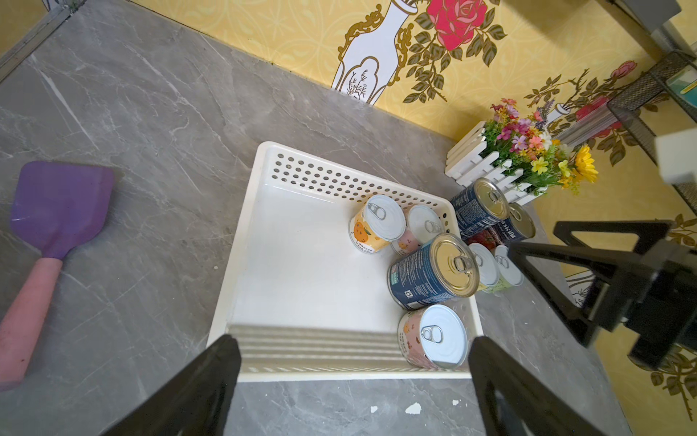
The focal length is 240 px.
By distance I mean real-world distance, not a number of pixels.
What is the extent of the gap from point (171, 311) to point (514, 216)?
0.565 m

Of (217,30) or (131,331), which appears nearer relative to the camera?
(131,331)

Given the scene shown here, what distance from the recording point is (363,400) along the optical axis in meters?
0.317

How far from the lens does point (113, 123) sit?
0.333 meters

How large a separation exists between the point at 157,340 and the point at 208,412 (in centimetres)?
24.6

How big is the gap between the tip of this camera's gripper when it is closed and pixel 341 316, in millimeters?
272

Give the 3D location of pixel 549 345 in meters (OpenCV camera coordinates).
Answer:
(0.423, 0.266, 0.514)

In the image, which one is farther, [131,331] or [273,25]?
[273,25]

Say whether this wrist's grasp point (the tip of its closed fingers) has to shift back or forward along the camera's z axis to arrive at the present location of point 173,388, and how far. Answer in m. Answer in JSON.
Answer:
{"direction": "back", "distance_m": 0.028}

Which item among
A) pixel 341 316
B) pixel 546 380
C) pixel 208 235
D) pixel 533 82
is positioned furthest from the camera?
pixel 533 82

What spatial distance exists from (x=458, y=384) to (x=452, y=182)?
1.370 feet

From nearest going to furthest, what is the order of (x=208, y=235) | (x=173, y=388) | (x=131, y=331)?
(x=173, y=388) < (x=131, y=331) < (x=208, y=235)

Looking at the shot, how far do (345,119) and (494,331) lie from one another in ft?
1.669

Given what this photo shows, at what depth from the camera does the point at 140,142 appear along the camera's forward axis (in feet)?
1.109

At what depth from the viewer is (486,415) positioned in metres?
0.085

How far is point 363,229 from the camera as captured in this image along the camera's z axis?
383 millimetres

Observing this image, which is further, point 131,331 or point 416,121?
point 416,121

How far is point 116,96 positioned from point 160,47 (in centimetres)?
13.1

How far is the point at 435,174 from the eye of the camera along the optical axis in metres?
0.614

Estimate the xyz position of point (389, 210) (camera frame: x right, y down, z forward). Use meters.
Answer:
(0.065, -0.002, 0.400)

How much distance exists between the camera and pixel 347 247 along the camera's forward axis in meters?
0.406

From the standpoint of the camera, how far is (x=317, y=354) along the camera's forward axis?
316 millimetres

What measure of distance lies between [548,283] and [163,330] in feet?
1.224

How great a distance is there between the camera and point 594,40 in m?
0.541

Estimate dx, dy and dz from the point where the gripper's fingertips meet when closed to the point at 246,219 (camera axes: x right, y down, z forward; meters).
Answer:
(-0.115, -0.042, 0.174)

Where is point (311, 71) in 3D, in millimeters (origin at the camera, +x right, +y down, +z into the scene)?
(-91, -311, 575)

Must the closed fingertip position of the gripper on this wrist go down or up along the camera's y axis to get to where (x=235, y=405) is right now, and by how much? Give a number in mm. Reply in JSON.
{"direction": "down", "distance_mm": 146}
